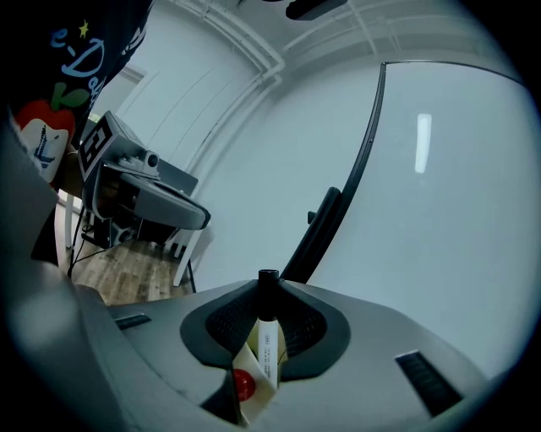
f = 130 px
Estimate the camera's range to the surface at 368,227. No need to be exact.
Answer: 15 inches
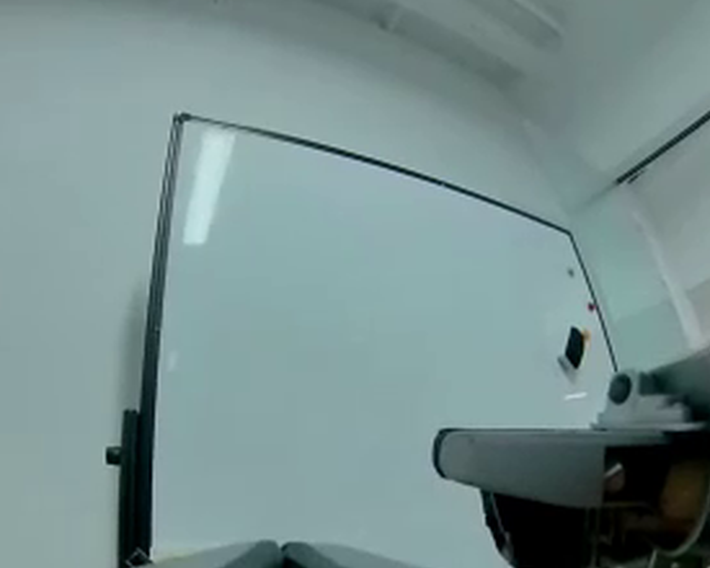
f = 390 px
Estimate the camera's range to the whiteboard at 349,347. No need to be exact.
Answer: 24 inches
